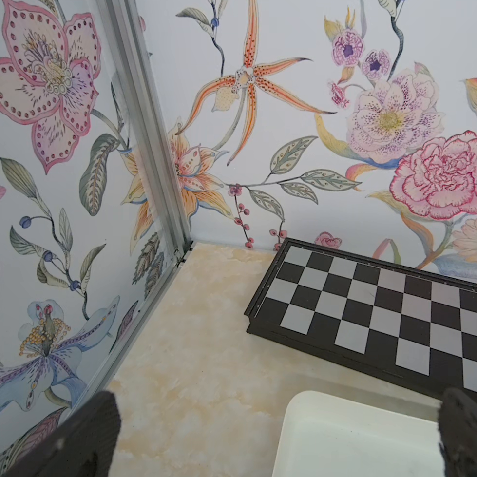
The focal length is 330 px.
Query: Is the white tray at [357, 461] at a distance of less than 150 millimetres from the tips of the gripper fingers?
[A] Yes
[B] No
Result: B
Query: Tell me which way, left or right, the TCP should go for the black-and-grey chequered board at [409, 325].
[A] left
[B] right
Result: B
Query: What forward distance along the approach axis separates the fingertips from the black-and-grey chequered board at [409, 325]?
[A] 251 millimetres
[B] 129 millimetres
[C] 489 millimetres
Result: A
